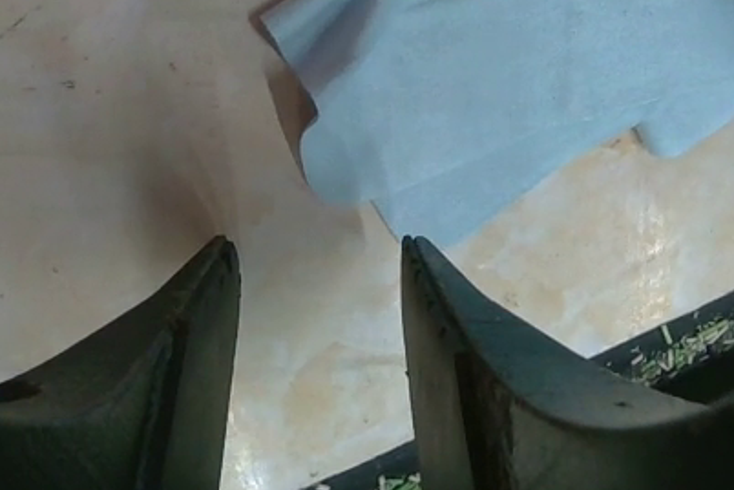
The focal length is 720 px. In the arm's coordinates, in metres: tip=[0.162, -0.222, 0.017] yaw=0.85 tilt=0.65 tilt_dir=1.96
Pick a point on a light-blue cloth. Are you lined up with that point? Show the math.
Light-blue cloth: at (559, 8)
Where the gripper would land, going straight down: (307, 238)
Offset right in the image ~ 0.057 m
Offset up in the image ~ 0.049 m
Image right, in the arm's axes = (cos(yaw), sin(yaw)) = (cos(0.85), sin(0.85)) = (0.660, 0.751)
Image up, in the arm's axes = (-sin(yaw), cos(yaw)) = (-0.751, 0.660)
Move = offset right * image right + offset up * image up = 0.057 * (0.660, 0.751) + 0.049 * (-0.751, 0.660) = (0.001, 0.075) m
New position = tip + move = (0.162, -0.222) + (0.001, 0.075) = (0.163, -0.147) m
Length of the move = sqrt(0.001**2 + 0.075**2) = 0.075 m
Lined up (within 0.02 m)? 0.075 >= 0.02, so no
